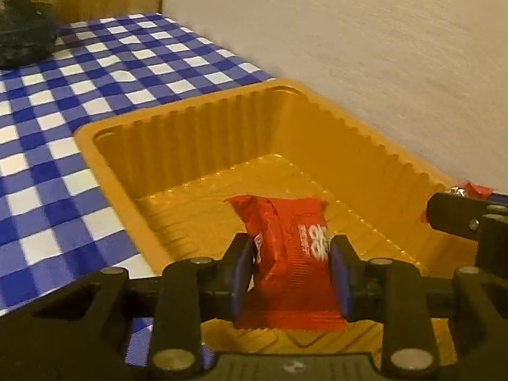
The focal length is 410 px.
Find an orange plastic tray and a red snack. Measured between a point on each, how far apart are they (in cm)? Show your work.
Orange plastic tray: at (169, 164), depth ≈ 31.6 cm
Red snack: at (290, 295), depth ≈ 13.3 cm
Gap across the image ≈ 10.4 cm
Depth gap = 31.6 − 13.3 = 18.3 cm
Total distance = √(gap across the image² + depth gap²) = √(10.4² + 18.3²) = 21.0 cm
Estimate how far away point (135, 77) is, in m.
0.474
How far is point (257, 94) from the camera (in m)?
0.359
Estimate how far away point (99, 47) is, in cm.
53.1
